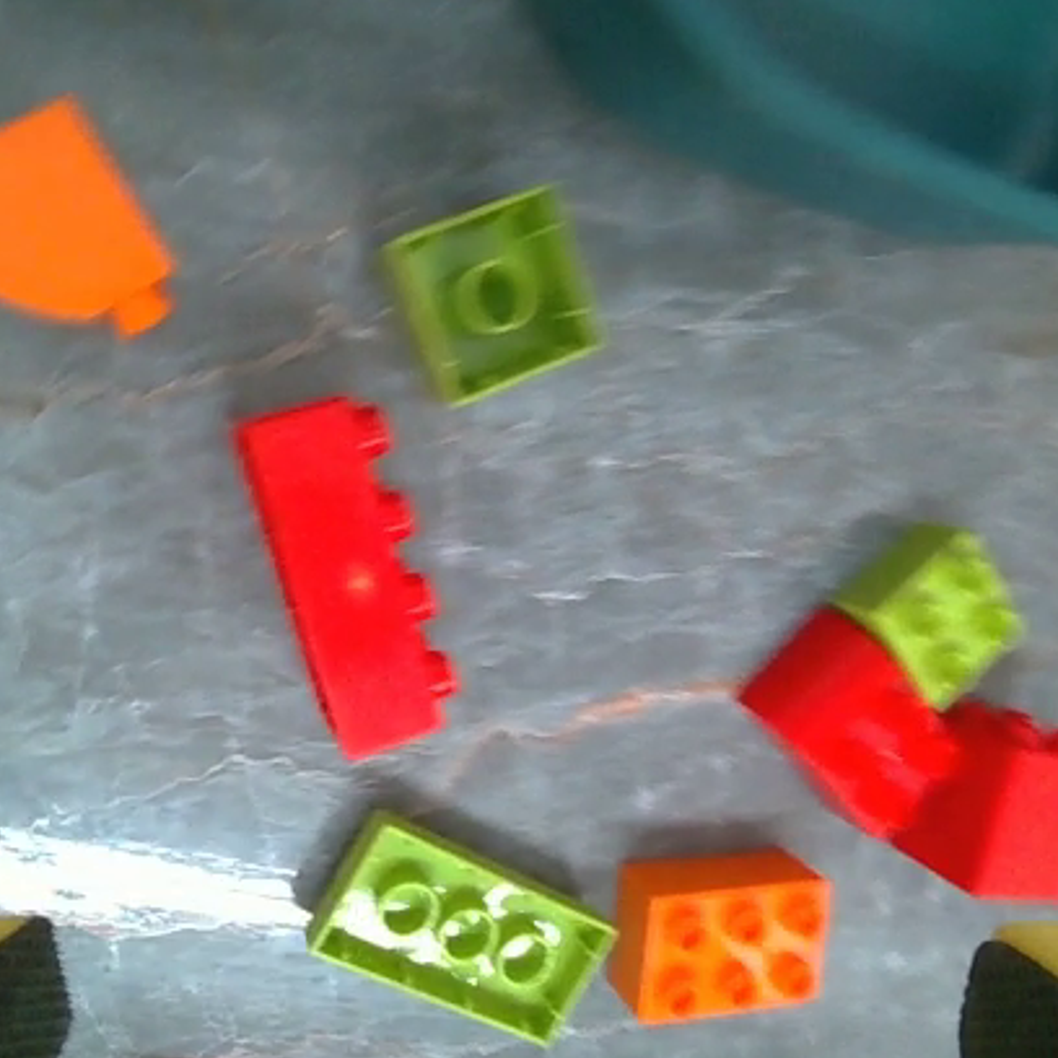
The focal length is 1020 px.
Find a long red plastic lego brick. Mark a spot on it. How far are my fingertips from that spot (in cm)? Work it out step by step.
Where the fingertips would meet: at (513, 968), depth ~ 9.4 cm
Long red plastic lego brick: at (346, 610), depth ~ 18.0 cm
Ahead = object depth - fingertip depth = 18.0 - 9.4 = 8.6 cm
Right of the fingertips ~ -2.8 cm
Down from the fingertips ~ -3.1 cm
Total distance = sqrt(ahead**2 + right**2 + down**2) = sqrt(8.6**2 + (-2.8)**2 + (-3.1)**2) = 9.6 cm
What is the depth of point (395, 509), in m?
0.18
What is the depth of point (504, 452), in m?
0.22
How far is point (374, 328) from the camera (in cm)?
20.3
